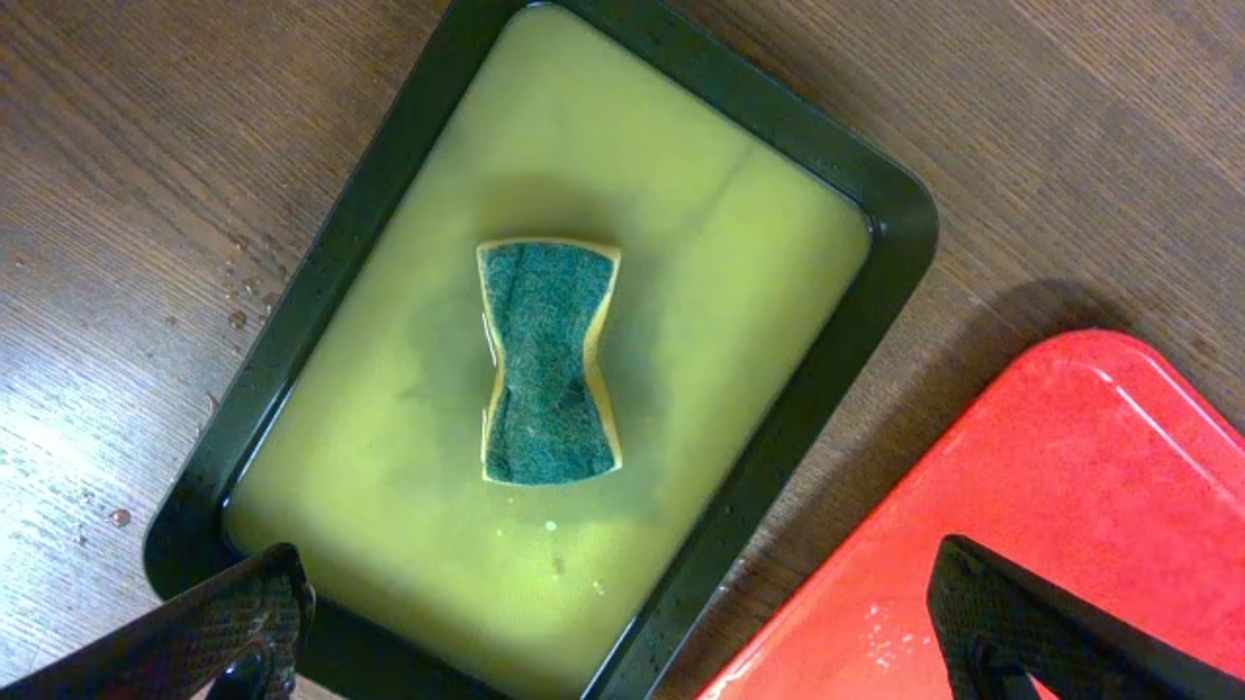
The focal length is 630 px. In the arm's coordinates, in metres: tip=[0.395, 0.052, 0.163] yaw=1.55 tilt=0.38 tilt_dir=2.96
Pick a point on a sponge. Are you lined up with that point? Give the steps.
Sponge: at (547, 275)
Spot straight below the gripper: (597, 409)
Offset right in the image ~ -0.019 m
Offset up in the image ~ 0.050 m
Image right, in the arm's axes = (cos(yaw), sin(yaw)) = (cos(1.55), sin(1.55)) = (0.021, 1.000)
Image up, in the arm's axes = (-sin(yaw), cos(yaw)) = (-1.000, 0.021)
Move = offset right * image right + offset up * image up = -0.019 * (0.021, 1.000) + 0.050 * (-1.000, 0.021) = (-0.050, -0.018) m
Goal = tip + move = (0.395, 0.052) + (-0.050, -0.018) = (0.345, 0.034) m
Distance to move = sqrt((-0.050)**2 + (-0.018)**2) = 0.053 m
Lined up (within 0.02 m)? 0.053 >= 0.02, so no
